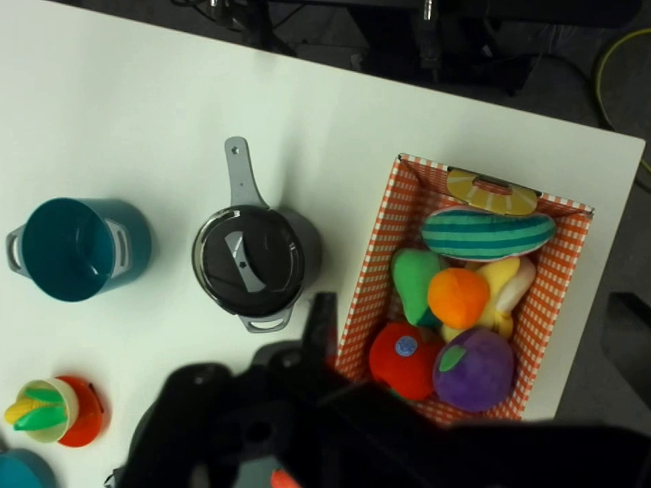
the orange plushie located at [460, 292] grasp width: 5.3 cm
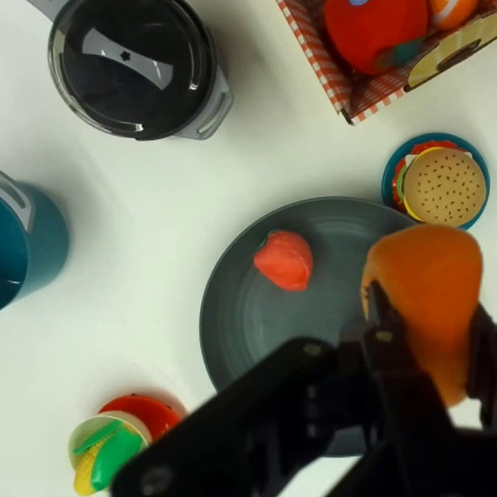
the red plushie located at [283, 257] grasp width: 5.0 cm
